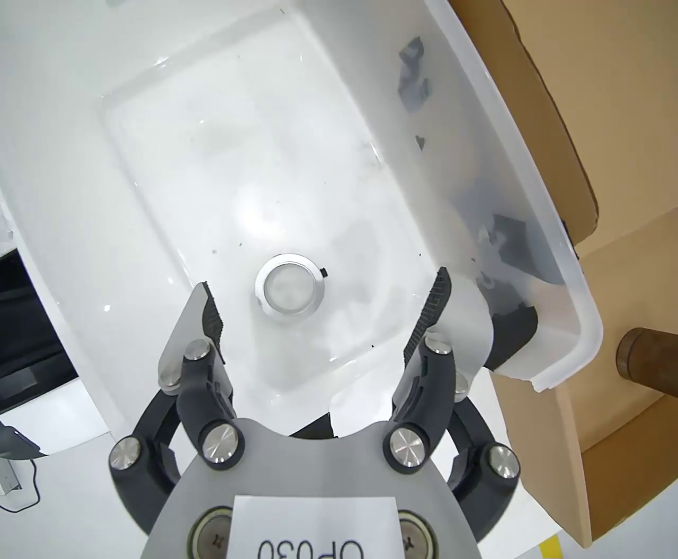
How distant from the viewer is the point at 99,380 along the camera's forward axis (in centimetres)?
19.4

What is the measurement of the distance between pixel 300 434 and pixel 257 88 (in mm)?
265

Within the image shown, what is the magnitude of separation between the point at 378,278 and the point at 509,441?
7.21 inches

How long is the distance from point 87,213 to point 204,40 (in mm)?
155

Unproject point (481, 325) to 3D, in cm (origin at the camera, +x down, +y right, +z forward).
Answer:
(1.6, 5.2, 8.4)

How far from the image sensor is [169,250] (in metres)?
0.189

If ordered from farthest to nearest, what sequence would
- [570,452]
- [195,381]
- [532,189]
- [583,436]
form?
1. [583,436]
2. [570,452]
3. [532,189]
4. [195,381]

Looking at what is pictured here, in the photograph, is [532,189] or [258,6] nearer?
[532,189]

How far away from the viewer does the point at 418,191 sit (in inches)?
7.05

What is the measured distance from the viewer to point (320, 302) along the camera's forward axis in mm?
195

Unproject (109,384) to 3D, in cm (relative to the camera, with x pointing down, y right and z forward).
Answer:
(8.4, -16.9, 19.5)

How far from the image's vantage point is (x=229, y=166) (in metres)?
0.185

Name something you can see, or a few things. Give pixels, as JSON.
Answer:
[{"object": "small metal ring", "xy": [291, 286]}]

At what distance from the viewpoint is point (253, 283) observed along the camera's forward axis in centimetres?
19.3

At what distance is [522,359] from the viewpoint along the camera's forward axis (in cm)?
12.2

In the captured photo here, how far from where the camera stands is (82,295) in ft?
0.621

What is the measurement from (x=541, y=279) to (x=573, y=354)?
3.6cm

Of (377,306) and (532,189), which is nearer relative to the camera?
(532,189)
